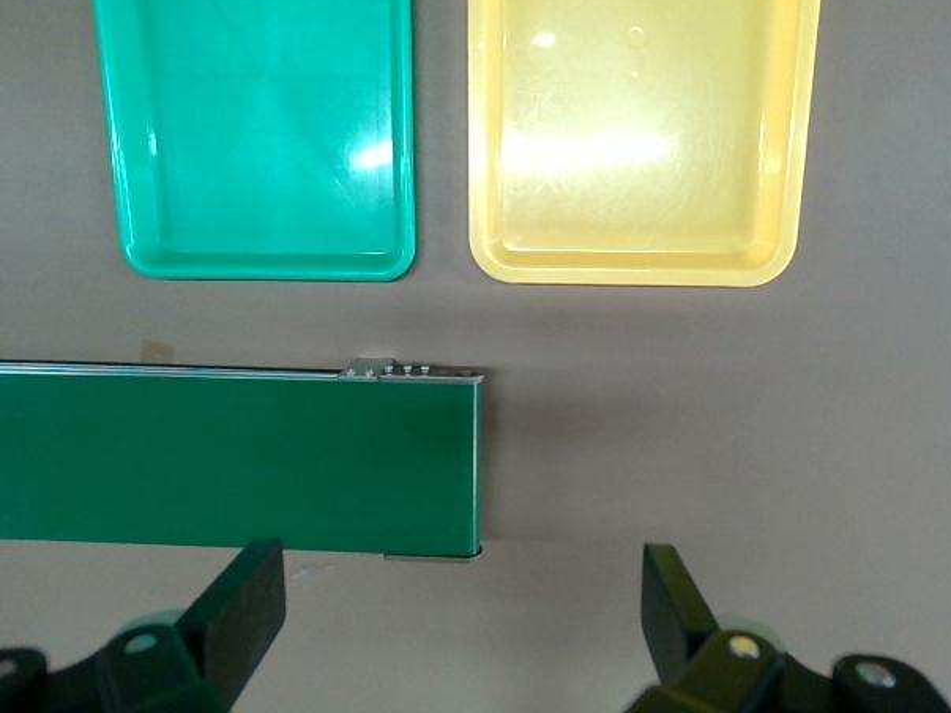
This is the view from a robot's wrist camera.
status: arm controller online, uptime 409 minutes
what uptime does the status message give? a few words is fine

409 minutes

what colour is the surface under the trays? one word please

grey

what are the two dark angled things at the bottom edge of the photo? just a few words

the gripper's fingers

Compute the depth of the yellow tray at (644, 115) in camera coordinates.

50.1 centimetres

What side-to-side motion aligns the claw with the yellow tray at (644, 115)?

12.6 centimetres right

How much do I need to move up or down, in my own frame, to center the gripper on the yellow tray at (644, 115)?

20.1 centimetres up

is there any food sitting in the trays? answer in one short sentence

no, the trays look empty.

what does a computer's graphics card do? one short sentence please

it renders the images that get shown on the screen.

